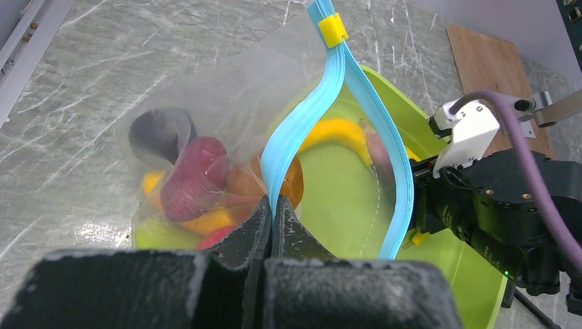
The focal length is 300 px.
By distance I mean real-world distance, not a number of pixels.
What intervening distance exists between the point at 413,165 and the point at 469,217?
7.5 cm

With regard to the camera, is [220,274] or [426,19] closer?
[220,274]

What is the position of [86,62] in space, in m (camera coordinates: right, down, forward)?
(-0.251, -0.129, 0.361)

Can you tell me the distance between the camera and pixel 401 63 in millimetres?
577

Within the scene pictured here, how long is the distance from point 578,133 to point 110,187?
100.6 cm

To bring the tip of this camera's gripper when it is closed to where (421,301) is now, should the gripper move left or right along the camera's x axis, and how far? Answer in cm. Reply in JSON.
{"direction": "right", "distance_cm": 2.0}

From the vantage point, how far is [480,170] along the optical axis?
0.23 meters

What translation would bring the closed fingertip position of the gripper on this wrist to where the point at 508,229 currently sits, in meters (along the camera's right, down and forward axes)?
(0.169, 0.030, 0.069)

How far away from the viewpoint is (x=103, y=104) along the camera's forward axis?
352 millimetres

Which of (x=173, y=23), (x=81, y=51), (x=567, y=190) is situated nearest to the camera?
(x=567, y=190)

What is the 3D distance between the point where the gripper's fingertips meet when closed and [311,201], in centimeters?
26.0

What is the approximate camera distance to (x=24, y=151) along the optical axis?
308 millimetres

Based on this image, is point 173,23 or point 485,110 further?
point 173,23

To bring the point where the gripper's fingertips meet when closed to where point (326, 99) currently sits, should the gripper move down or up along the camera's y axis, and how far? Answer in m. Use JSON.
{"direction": "up", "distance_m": 0.049}

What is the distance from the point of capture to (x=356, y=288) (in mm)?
32

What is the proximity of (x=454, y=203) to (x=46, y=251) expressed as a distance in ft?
1.33

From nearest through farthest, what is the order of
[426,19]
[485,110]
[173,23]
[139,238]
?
[485,110] < [139,238] < [173,23] < [426,19]

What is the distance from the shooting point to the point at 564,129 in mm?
710

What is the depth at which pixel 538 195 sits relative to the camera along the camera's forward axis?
0.20 metres

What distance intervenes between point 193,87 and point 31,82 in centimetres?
17.7

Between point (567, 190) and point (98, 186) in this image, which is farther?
point (98, 186)

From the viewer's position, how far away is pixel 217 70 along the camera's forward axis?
411 millimetres

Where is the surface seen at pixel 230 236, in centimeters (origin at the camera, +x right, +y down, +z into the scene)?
(-1.8, 2.1, 9.1)

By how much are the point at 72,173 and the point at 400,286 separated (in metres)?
0.38

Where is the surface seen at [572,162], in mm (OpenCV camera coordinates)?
(196, -3, 204)

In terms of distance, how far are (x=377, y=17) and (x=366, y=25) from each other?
0.04 m

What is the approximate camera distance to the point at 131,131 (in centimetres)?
34.3
